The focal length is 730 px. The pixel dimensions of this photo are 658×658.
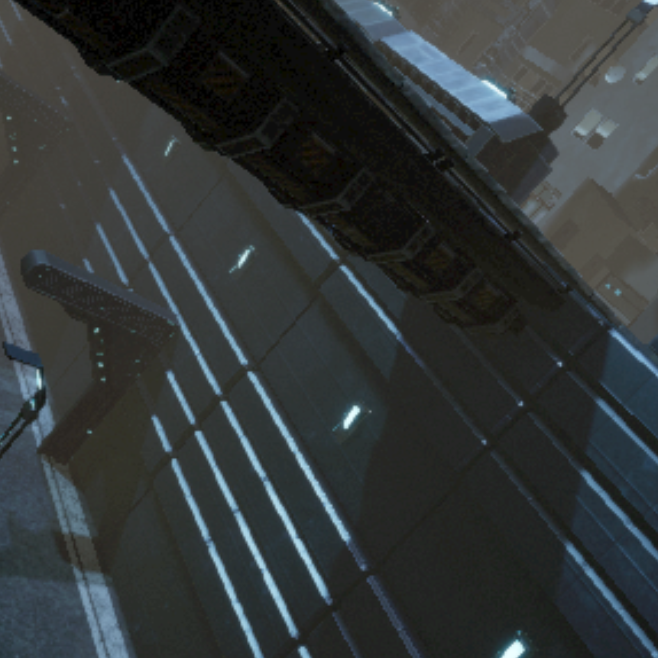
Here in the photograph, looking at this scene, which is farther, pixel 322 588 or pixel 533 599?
pixel 322 588

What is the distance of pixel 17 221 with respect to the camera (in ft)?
94.5

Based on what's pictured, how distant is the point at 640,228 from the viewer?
29.1 m

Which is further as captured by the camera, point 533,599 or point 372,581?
point 372,581

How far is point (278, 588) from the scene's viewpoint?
14.2m

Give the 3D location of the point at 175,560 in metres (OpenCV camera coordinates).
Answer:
(-3.22, 5.17, 16.59)

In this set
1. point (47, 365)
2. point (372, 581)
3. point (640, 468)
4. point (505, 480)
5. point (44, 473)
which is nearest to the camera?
point (640, 468)

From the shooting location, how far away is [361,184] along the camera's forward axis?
9.29 meters

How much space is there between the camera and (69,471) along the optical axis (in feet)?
66.8

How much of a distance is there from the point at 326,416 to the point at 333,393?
1.62ft

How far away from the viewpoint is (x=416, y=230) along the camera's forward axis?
398 inches

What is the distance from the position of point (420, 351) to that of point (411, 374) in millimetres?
497

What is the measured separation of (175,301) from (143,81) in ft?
40.9

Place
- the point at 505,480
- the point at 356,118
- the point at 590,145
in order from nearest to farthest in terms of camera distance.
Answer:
1. the point at 356,118
2. the point at 505,480
3. the point at 590,145

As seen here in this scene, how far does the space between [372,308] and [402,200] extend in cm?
476

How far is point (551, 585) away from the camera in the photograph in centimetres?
1034

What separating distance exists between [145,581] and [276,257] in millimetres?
7973

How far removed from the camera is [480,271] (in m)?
11.0

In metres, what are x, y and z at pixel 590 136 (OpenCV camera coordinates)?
(10.68, -7.68, 29.07)

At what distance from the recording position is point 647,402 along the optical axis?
10.4 m

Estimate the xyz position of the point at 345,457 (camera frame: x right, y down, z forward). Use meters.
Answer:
(0.41, 2.57, 14.42)

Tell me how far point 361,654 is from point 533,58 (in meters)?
28.3

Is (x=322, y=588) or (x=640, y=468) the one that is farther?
(x=322, y=588)
